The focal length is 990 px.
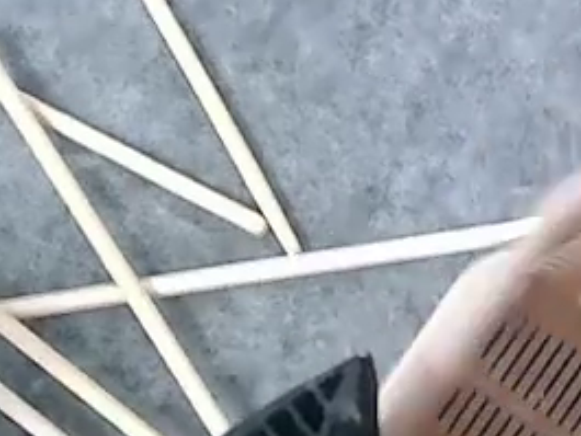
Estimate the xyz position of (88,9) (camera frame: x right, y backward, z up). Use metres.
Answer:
(-0.061, -0.320, 0.064)

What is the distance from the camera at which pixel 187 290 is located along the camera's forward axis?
0.301 m

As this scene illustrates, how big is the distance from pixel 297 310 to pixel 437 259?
44mm

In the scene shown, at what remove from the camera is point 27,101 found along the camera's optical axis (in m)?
0.318

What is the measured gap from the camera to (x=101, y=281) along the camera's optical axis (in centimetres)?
30.8

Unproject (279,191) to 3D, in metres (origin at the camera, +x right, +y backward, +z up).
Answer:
(-0.003, -0.302, 0.008)

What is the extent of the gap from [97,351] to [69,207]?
44 mm

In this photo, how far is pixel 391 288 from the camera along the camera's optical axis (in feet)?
0.959

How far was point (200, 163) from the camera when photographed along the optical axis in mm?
307

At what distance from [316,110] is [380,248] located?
1.83 inches

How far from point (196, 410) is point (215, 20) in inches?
4.64

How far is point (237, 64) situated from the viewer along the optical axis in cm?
30.9

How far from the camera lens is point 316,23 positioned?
306 millimetres

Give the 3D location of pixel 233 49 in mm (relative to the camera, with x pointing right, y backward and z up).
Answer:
(-17, -310, 52)

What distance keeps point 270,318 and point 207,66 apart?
0.079 meters

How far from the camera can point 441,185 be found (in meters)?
0.293

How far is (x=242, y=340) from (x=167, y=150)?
0.204 ft

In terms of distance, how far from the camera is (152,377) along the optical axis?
0.301 meters
